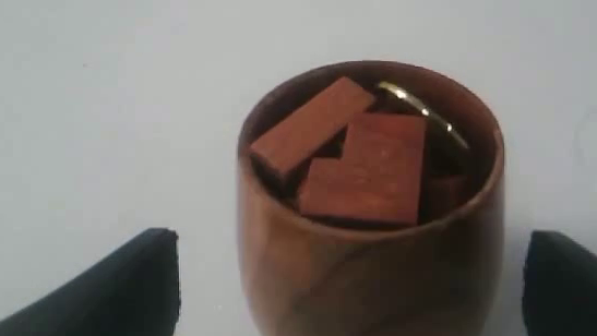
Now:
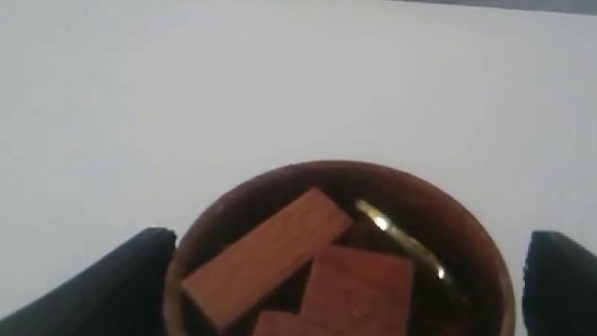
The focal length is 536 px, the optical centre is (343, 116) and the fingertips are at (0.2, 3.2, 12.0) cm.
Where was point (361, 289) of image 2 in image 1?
[385, 140]
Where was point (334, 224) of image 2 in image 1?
[361, 99]
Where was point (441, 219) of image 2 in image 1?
[447, 97]
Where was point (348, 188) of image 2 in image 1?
[371, 78]
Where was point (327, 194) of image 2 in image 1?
[355, 80]
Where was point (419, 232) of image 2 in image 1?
[429, 102]
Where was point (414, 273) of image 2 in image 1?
[425, 128]
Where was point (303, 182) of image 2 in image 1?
[336, 73]
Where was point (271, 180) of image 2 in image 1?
[307, 77]
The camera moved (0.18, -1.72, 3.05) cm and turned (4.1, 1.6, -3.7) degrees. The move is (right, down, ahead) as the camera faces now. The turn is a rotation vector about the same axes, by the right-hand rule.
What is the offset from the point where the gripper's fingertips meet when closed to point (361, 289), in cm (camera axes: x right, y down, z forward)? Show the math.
In image 1: (385, 140)
Lens distortion: small
With the camera's turn undone = (385, 140) rotated by (-4.1, -1.6, 3.7) degrees = (367, 181)
Disparity in y = 181 - 289 = -108 px
Pixels from centre = 181 - 116 = 65 px
Depth = (focal length · move down - pixels from centre · move ahead) / disparity = (536 · (-1.72) - 65 · 3.05) / (-108) = (-921.92 - 198.25) / (-108) = -1120.17 / (-108) = 10.4 cm
Right of the camera = (x - centre x) · depth / focal length = (361 - 343) · 10.4 / 536 = 0.3 cm
Down from the camera = (y - centre y) · depth / focal length = (289 - 116) · 10.4 / 536 = 3.4 cm
Offset = (right, down, depth) - fingertips = (0.3, 3.4, 10.4) - (0.2, 3.2, 12.0) = (0.1, 0.2, -1.6) cm
Between the fingers? yes
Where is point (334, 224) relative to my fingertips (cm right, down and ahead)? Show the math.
In image 1: (361, 99)
Lens distortion: small
With the camera's turn undone = (361, 99) rotated by (-4.1, -1.6, 3.7) degrees = (346, 138)
Disparity in y = 138 - 224 = -86 px
Pixels from centre = 138 - 116 = 22 px
Depth = (focal length · move down - pixels from centre · move ahead) / disparity = (536 · (-1.72) - 22 · 3.05) / (-86) = (-921.92 - 67.1) / (-86) = -989.02 / (-86) = 11.5 cm
Right of the camera = (x - centre x) · depth / focal length = (334 - 343) · 11.5 / 536 = -0.2 cm
Down from the camera = (y - centre y) · depth / focal length = (224 - 116) · 11.5 / 536 = 2.3 cm
Offset = (right, down, depth) - fingertips = (-0.2, 2.3, 11.5) - (0.2, 3.2, 12.0) = (-0.4, -0.9, -0.5) cm
Between the fingers? yes
